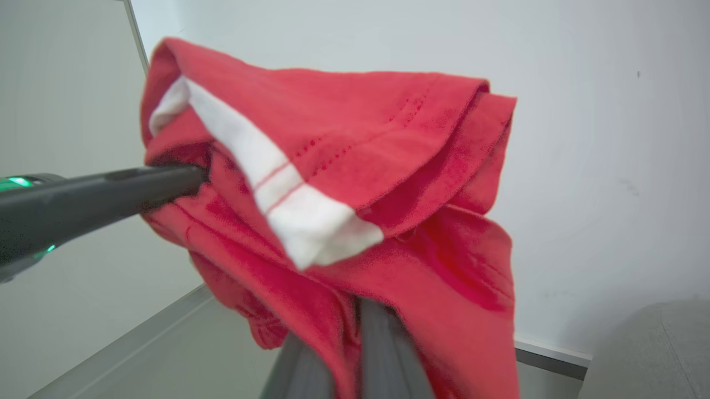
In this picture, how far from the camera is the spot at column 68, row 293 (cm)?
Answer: 61.4
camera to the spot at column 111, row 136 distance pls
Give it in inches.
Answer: 25.6
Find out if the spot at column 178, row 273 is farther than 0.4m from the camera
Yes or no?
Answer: yes
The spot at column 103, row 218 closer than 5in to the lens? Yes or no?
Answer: yes
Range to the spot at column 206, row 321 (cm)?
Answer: 90.5
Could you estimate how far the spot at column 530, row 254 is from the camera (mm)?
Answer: 518
